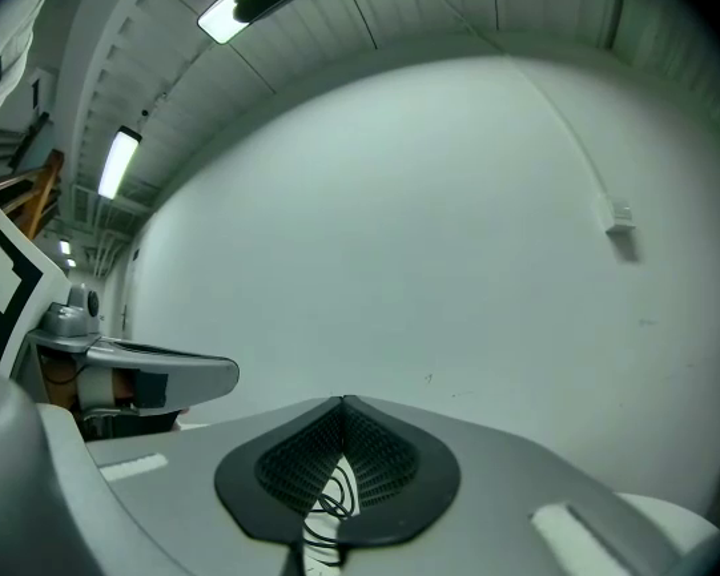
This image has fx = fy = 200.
Is the gap between the camera and point x=363, y=117 smaller than 40 centimetres? -> No.
Roughly how much farther back than point x=333, y=371 is point x=197, y=161? -> Close to 76.4 centimetres.
Any idea how far point x=363, y=117 is from point x=214, y=418? -> Approximately 131.2 centimetres.
How far off is point x=374, y=152 from whoever took this picture? -> Somewhere near 56.4 centimetres.
Which one is closer to the lens, point x=234, y=261 or point x=365, y=310, in this image? -> Point x=365, y=310 is nearer.
